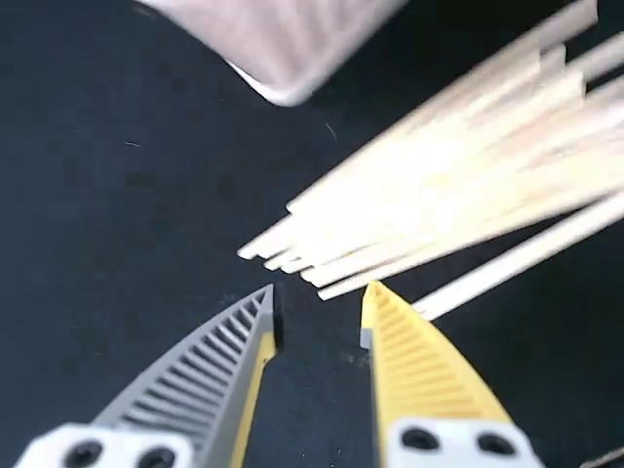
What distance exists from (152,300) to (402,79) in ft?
0.634

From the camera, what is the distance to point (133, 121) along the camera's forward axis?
0.263 m

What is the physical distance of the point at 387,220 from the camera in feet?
0.790

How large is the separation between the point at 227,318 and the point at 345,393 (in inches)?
6.84

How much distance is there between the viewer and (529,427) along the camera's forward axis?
0.250 m

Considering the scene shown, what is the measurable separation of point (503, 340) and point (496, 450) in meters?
0.193

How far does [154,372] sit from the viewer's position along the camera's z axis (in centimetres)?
9.2

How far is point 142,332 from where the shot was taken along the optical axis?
27.4cm

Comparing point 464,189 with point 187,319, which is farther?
point 187,319

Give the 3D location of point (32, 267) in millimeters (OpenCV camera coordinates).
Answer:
(-170, 25, 282)

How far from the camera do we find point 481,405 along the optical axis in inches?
3.17

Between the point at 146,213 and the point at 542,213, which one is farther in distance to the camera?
the point at 146,213

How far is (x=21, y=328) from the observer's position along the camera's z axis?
0.946 ft

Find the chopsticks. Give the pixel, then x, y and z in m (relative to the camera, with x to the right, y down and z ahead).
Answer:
(439, 205), at (0.075, -0.013, 0.241)

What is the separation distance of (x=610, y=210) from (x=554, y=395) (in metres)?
0.105

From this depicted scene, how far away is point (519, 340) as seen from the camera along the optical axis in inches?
9.64

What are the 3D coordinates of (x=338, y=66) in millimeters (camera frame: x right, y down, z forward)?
(20, -88, 243)

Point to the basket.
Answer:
[284,40]

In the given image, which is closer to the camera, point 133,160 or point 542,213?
point 542,213
